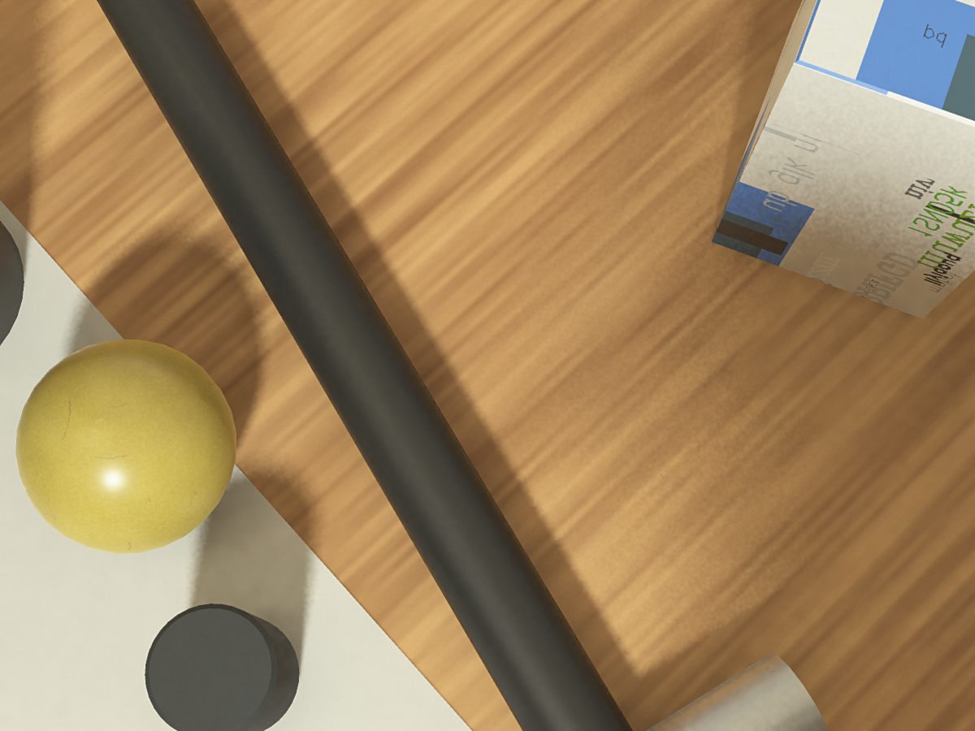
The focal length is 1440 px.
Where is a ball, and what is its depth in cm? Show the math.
Position in the image: (126, 446)
Opposite edges: (40, 513), (210, 377)
Apparent size = √((210 - 40)² + (513 - 377)²) = 218 px
Real size ≈ 5.5 cm
Distance from the camera = focal length × real size / apparent size = 1440 × 5.5 / 218 = 36.3 cm
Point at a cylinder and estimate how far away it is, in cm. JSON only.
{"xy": [221, 671], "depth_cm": 35.3}
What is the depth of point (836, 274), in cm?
41.2
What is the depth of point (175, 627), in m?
0.35
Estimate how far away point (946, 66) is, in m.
0.31
